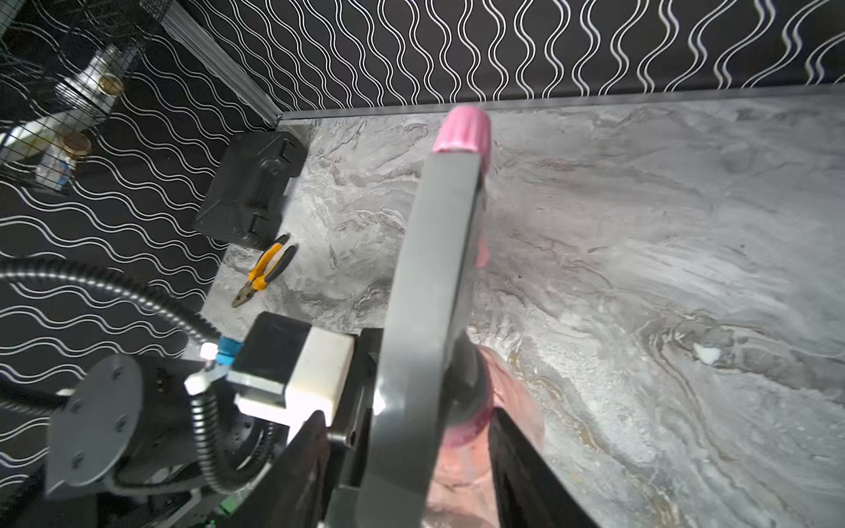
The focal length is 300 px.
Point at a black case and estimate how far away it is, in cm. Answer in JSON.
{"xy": [239, 217], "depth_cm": 57.6}
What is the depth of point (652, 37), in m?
0.38
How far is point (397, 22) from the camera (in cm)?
47.0
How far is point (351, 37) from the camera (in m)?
0.52
